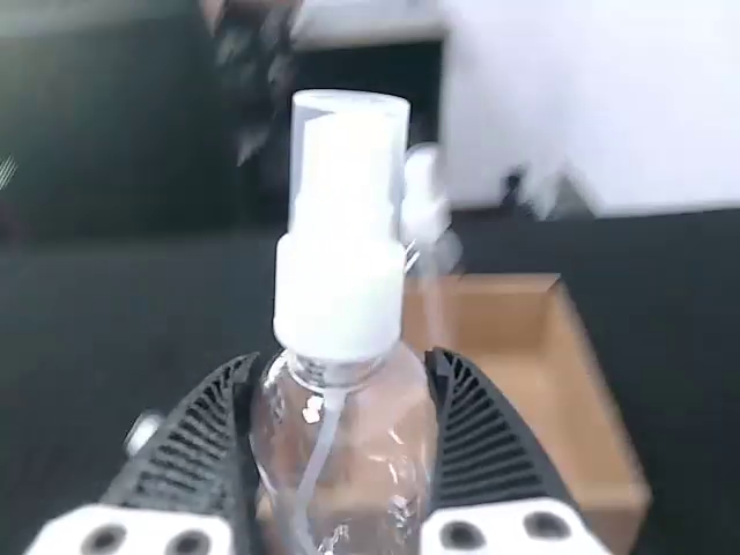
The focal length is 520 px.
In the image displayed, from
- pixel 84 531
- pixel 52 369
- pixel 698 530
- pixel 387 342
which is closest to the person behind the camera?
pixel 84 531

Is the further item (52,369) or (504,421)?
(52,369)

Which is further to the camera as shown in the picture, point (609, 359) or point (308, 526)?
point (609, 359)

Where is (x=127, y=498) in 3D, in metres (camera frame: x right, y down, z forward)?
(-0.036, 0.035, 0.082)

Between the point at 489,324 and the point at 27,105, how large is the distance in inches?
25.30

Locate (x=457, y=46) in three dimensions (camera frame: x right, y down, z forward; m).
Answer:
(0.265, -0.623, 1.450)

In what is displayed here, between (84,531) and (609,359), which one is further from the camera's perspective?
(609,359)

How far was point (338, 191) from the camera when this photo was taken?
0.090 meters

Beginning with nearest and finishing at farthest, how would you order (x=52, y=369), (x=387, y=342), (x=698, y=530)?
1. (x=387, y=342)
2. (x=698, y=530)
3. (x=52, y=369)

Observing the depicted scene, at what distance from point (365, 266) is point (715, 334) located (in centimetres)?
31.9

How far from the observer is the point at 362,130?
0.087 m

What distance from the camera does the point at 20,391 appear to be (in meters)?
0.328

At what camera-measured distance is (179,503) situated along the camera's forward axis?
8.4 centimetres

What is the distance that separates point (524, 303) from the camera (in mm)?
319

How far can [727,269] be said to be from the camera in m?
0.368

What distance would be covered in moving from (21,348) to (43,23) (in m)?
0.442

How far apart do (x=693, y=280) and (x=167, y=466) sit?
379mm

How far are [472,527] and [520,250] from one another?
347 millimetres

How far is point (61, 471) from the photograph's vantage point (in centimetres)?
28.2

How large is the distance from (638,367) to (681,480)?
0.235ft

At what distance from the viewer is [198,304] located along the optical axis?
0.374 metres

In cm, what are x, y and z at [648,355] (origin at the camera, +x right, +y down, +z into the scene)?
(17.1, 4.9, 31.6)

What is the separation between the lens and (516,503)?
0.263 feet
